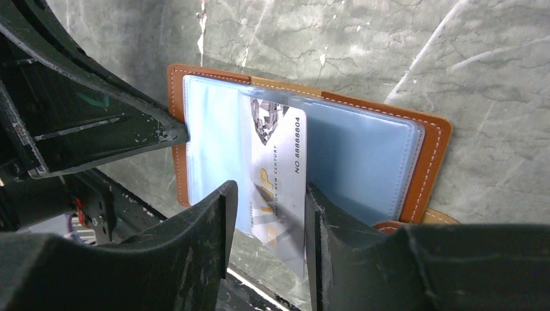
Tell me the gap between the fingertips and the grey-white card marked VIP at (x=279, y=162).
18 mm

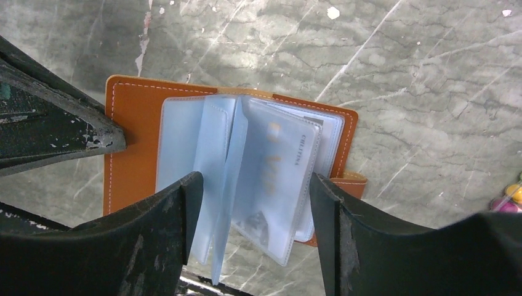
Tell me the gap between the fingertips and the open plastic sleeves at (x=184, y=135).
46 mm

